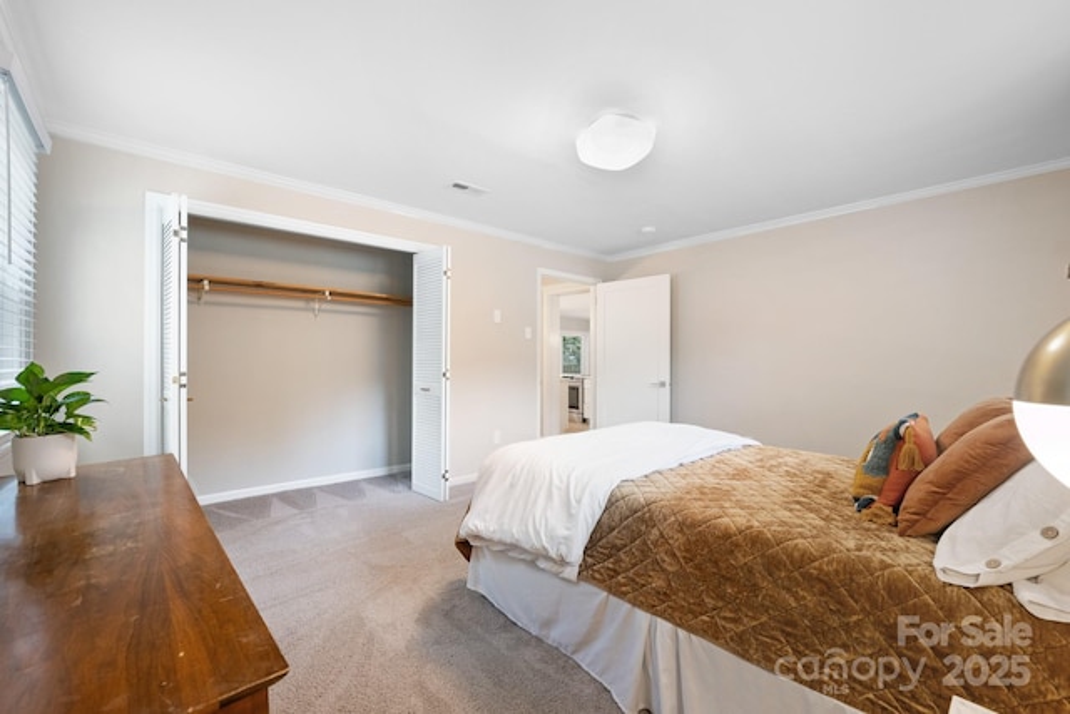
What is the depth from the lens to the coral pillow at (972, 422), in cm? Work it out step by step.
Opposite edges: (936, 442), (1010, 398)
Physical size across the view ≈ 29.2 cm
Size in pixels = √((1010 − 936)² + (442 − 398)²) = 86 px
Focal length ≈ 450 px
Depth = focal length × physical size / size in pixels = 450 × 29.2 / 86 = 152.8 cm
